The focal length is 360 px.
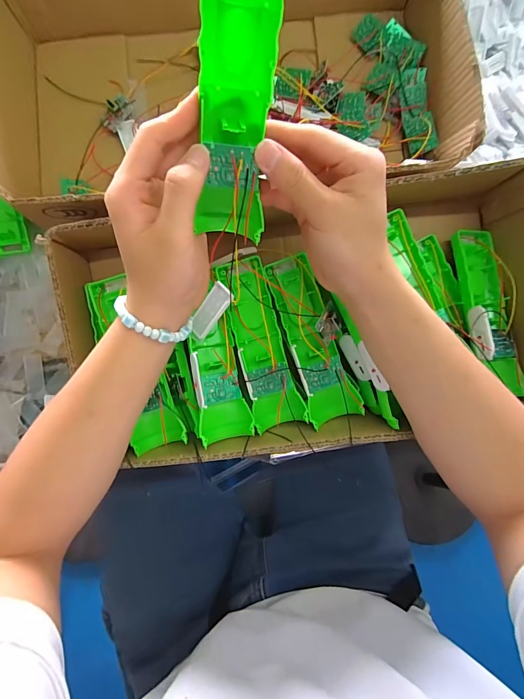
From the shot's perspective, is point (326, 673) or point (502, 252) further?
point (502, 252)

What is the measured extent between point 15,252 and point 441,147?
0.45m

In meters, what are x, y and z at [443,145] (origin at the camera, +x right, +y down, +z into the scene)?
(0.173, -0.194, 0.339)

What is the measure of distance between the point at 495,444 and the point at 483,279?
0.563 feet

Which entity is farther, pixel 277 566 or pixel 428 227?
pixel 277 566

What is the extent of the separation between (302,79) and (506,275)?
0.27 m

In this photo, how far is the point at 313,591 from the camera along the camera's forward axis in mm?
411

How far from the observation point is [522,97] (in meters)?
0.43

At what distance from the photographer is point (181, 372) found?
33.5 cm

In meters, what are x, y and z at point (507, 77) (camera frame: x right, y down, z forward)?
(0.332, -0.368, 0.482)

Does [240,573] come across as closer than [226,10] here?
No

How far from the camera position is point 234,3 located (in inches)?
7.24

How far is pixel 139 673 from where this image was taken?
44.5cm

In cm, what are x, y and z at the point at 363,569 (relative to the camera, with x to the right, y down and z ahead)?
(13.3, 28.8, 46.7)

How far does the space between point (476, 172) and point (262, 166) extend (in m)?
0.19

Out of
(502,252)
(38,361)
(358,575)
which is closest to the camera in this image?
(502,252)

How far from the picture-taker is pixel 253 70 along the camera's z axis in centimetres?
20.5

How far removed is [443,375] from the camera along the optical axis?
0.853 ft

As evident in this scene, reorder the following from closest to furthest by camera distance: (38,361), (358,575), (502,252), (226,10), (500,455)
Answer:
(226,10) < (500,455) < (502,252) < (38,361) < (358,575)

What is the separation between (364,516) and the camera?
49.6 cm

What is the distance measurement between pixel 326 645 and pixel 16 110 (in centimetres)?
57.4

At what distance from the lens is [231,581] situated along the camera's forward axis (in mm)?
473

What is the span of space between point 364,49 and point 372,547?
595mm
